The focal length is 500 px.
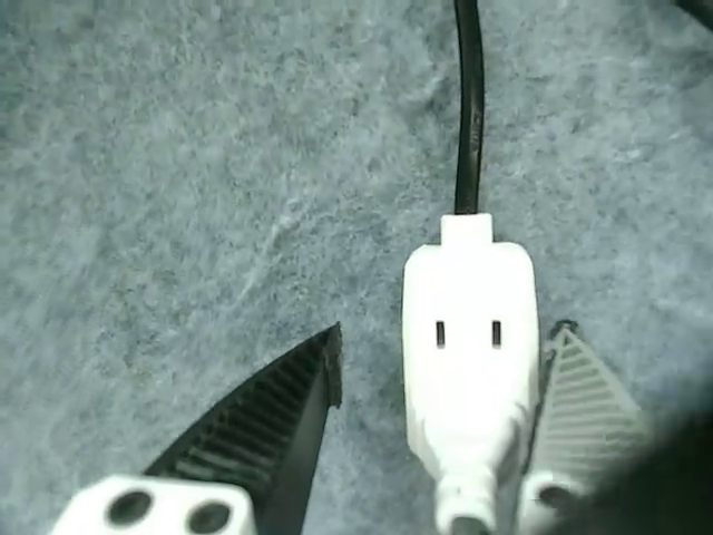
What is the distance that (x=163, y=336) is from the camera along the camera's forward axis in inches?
5.42

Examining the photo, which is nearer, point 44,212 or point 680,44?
point 680,44

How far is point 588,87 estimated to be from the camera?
0.115m

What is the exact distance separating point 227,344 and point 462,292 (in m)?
0.066

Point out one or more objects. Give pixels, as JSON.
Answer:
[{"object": "black cord", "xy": [469, 167]}]

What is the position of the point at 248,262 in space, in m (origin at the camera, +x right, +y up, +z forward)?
(-0.028, 0.001, 0.131)

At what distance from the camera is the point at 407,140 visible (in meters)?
0.121

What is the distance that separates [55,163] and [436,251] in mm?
99

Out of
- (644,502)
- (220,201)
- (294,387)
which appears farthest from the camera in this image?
(220,201)

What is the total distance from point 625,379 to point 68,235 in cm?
15.0

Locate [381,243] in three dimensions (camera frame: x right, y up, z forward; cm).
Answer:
(0.7, 0.6, 12.7)

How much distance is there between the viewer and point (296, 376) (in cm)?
11.0

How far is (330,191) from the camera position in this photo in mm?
125

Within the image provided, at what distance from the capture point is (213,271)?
0.132 metres

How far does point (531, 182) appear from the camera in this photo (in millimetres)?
121

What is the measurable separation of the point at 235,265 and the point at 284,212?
20mm

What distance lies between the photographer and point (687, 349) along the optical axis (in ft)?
0.415

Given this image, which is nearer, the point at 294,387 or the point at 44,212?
the point at 294,387
